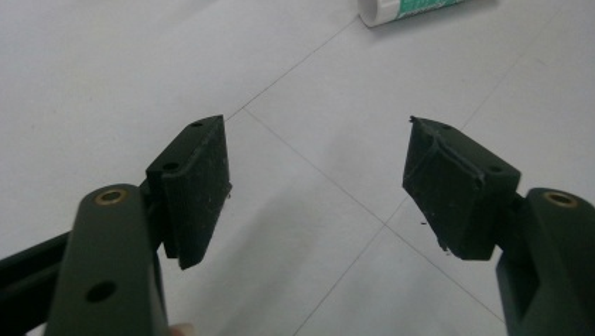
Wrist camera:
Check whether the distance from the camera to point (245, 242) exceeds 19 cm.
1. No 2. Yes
1
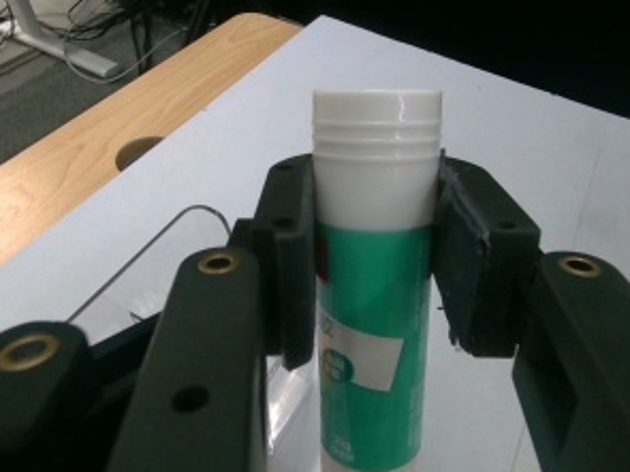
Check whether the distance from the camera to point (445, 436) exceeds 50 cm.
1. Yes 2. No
2
